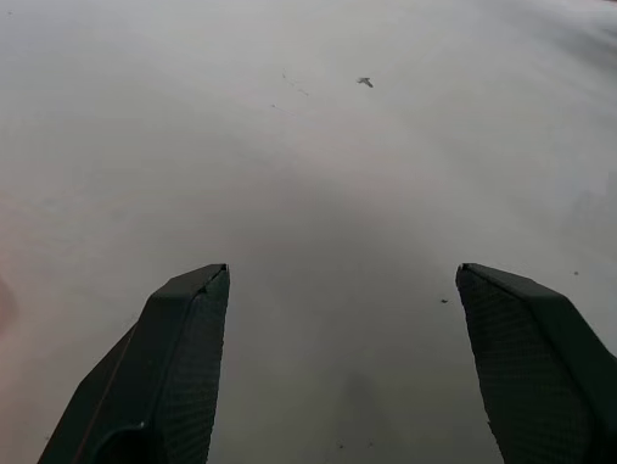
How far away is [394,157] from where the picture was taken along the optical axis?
18.6 cm

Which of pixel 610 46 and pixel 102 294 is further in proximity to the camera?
pixel 610 46

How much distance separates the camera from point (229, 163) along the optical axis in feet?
0.553

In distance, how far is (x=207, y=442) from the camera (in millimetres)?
81

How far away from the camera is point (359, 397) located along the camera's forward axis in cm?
10.8

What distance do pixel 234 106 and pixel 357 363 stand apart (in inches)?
4.78

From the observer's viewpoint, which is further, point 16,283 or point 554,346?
point 16,283

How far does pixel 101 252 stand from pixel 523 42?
263mm

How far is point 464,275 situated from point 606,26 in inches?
12.48

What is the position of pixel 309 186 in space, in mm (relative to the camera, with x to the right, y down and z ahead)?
(0, -15, 166)

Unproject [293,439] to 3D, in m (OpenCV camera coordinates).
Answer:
(-0.003, 0.044, 0.100)

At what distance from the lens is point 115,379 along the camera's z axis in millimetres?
62

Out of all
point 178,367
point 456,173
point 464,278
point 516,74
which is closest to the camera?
point 178,367

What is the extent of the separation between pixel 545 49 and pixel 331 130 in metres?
0.169

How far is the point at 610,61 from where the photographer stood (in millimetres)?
284

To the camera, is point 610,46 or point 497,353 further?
point 610,46

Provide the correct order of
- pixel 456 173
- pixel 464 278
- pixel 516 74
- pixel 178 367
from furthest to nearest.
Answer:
pixel 516 74 > pixel 456 173 > pixel 464 278 > pixel 178 367

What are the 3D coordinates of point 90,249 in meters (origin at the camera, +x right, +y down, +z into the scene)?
(-0.062, 0.005, 0.135)

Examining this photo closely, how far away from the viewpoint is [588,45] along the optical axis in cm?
29.7

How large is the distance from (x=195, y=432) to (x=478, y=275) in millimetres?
60

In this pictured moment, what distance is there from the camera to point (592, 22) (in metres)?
0.327

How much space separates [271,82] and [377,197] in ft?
0.259

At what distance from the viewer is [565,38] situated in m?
0.298
